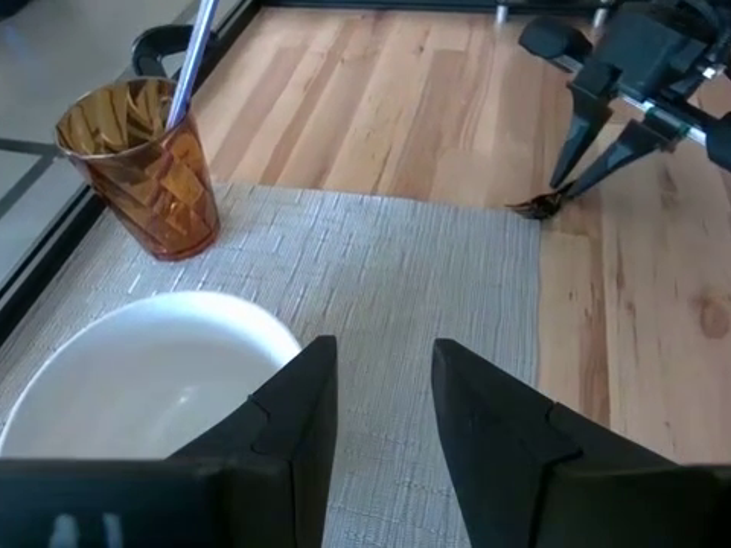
pixel (478, 84) distance to camera: 522 mm
depth order pixel (194, 283) vs pixel (352, 402) - farther: pixel (194, 283)
depth to pixel (632, 262): 365 mm
viewer distance to pixel (705, 114): 338 mm
real distance pixel (478, 84) to pixel (2, 407): 506 mm
